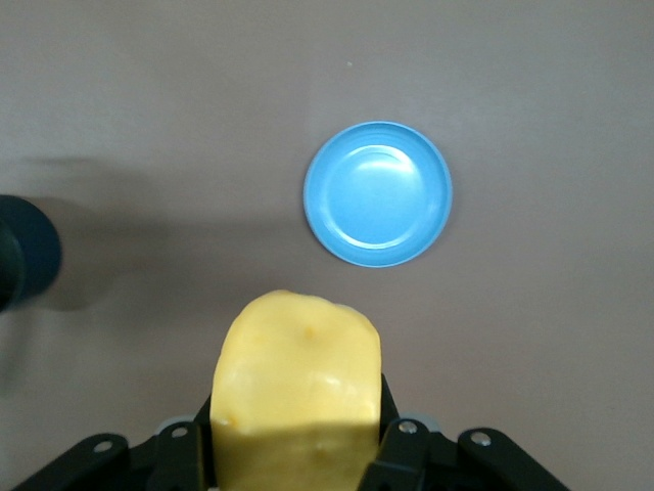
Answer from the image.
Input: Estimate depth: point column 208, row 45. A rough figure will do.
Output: About 53 cm.
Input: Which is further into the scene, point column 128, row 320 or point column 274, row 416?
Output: It would be point column 128, row 320.
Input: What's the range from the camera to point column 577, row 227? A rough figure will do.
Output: The depth is 56 cm.
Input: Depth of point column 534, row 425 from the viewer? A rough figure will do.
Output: About 62 cm from the camera.
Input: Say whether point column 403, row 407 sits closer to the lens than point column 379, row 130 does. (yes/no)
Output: No.
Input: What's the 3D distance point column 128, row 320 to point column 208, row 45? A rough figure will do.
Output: Just about 42 cm.
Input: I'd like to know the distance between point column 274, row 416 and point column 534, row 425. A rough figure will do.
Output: It's about 65 cm.
